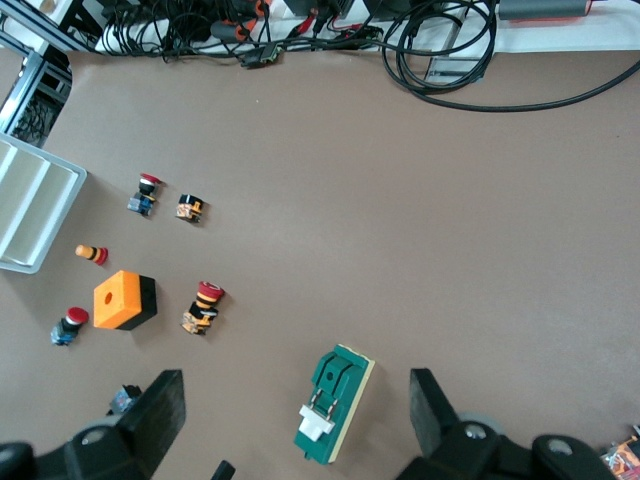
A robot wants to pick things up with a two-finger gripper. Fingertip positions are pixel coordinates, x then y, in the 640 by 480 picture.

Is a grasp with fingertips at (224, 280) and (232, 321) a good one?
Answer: No

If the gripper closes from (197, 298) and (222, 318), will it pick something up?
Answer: Yes

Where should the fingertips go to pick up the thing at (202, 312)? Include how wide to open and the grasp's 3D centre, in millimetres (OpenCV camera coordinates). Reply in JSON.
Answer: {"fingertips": [[196, 336], [220, 283]], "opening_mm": 87, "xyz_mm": [-174, 104, 589]}

